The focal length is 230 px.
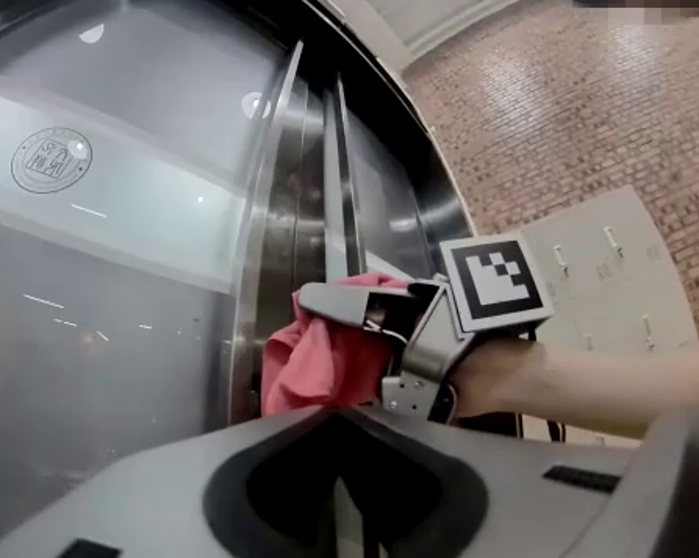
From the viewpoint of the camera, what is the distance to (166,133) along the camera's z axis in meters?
0.314

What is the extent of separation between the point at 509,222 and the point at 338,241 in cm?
159.6

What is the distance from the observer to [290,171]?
525 mm

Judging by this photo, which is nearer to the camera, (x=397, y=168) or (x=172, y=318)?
(x=172, y=318)

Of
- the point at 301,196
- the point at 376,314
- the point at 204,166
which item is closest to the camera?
the point at 376,314

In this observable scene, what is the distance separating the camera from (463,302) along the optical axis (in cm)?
14.0

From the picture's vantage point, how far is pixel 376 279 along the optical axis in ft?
0.697

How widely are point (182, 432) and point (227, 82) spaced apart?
772 mm

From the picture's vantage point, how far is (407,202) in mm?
1223

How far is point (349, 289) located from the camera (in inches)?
7.32

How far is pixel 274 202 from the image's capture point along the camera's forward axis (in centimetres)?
45.2

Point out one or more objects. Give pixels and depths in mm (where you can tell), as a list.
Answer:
- handle (340,194)
- cloth (311,364): 172 mm

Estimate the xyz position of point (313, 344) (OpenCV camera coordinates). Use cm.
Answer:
(-2.9, 5.3, 18.3)

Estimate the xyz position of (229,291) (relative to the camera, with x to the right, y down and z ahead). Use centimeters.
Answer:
(-18.3, 1.8, 33.0)

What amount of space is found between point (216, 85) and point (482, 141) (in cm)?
222.3

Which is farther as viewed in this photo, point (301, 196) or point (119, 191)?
point (301, 196)

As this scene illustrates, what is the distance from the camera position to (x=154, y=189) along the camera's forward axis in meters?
0.279

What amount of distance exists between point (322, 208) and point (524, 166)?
190.0 centimetres
